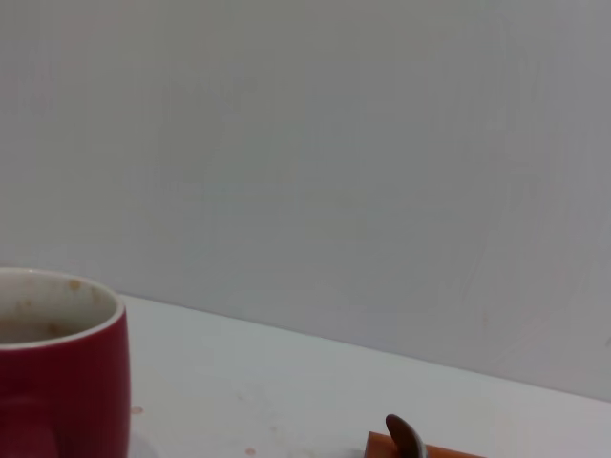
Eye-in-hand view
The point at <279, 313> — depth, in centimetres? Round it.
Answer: 46cm
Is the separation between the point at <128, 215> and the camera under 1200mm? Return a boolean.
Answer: true
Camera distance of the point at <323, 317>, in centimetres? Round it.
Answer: 46cm
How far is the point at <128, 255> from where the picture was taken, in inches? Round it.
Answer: 19in
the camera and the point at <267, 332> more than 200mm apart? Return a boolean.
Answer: true
